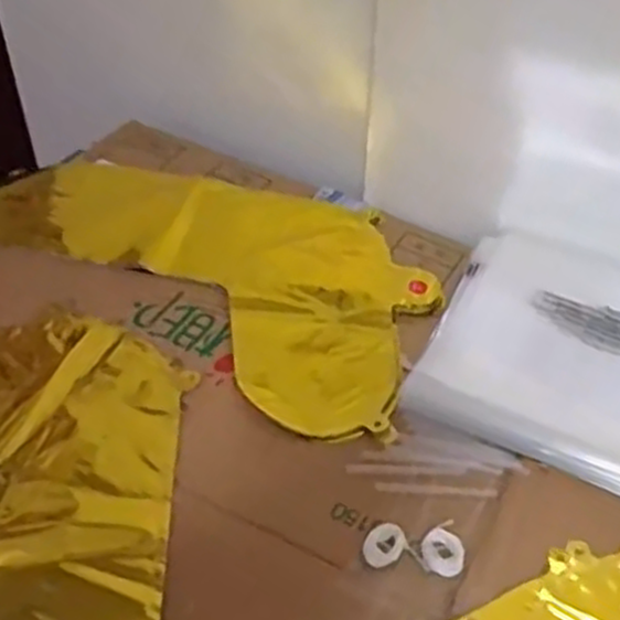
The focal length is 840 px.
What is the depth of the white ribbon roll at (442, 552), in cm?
50.5
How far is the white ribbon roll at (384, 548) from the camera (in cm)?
50.4
